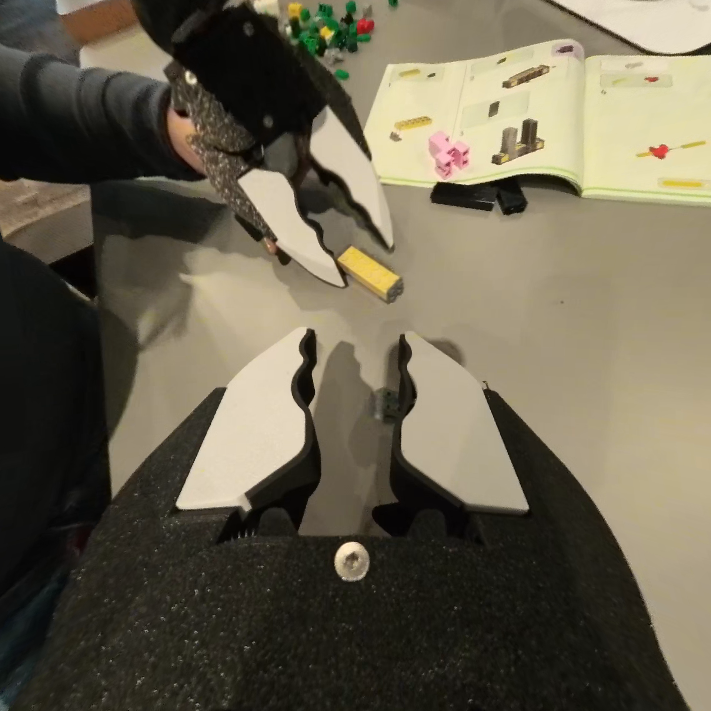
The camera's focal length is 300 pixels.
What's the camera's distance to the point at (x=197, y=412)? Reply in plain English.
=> Depth: 3.3 inches.
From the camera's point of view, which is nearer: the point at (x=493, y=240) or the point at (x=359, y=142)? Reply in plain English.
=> The point at (x=359, y=142) is in front.
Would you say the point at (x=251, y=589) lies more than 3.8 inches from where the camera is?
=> No
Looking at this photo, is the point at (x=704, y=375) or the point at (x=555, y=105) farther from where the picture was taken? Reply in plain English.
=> That's the point at (x=555, y=105).
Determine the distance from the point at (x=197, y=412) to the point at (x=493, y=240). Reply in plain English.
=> 9.1 inches
